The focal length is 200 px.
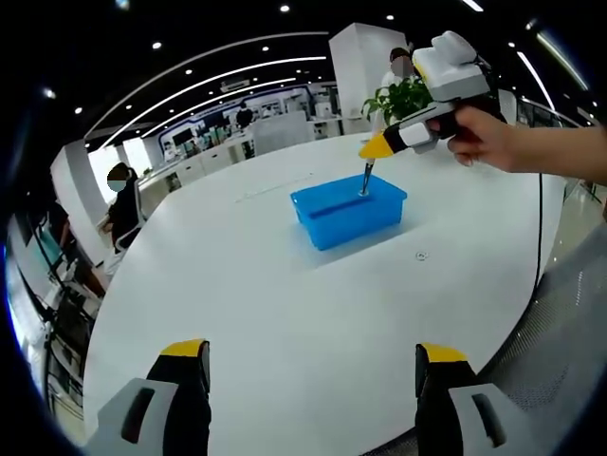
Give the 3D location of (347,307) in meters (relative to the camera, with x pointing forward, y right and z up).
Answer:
(0.220, 0.039, -0.070)

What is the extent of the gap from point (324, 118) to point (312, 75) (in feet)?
9.375

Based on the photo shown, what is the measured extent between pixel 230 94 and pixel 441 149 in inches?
217.25

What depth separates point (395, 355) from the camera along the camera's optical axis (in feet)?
0.538

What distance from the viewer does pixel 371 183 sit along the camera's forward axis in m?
0.376

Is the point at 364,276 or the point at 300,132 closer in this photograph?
the point at 364,276

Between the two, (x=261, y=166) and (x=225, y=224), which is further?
(x=261, y=166)

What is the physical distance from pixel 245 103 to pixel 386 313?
18.971 ft

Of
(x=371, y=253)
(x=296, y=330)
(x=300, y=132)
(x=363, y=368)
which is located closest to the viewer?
(x=363, y=368)

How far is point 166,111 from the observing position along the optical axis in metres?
3.424

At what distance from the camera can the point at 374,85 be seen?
2.055m

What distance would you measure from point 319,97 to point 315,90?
0.765 feet

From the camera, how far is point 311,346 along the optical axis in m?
0.191

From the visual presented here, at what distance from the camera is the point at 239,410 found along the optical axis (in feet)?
0.457

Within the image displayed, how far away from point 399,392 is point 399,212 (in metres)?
0.266

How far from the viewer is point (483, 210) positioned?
0.307m

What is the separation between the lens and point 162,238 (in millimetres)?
458

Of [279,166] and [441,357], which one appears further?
[279,166]

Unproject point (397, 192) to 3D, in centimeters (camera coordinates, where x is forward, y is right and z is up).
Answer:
(30.8, 14.2, 9.0)

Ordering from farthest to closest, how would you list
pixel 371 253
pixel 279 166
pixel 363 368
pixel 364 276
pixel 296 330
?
pixel 279 166
pixel 371 253
pixel 364 276
pixel 296 330
pixel 363 368

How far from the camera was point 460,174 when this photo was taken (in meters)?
0.455

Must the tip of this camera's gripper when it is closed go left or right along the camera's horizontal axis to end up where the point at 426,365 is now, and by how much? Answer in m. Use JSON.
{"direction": "right", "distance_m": 0.050}

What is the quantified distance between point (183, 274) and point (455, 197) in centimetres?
59.4

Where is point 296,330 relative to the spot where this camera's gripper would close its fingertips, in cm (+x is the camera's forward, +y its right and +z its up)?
(9.3, -2.2, -3.5)

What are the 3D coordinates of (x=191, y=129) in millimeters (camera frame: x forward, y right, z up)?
(3689, -3050, 2903)

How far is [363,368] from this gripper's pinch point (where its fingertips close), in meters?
0.087

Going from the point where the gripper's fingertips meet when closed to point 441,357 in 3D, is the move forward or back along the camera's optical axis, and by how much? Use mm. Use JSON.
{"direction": "back", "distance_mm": 43}
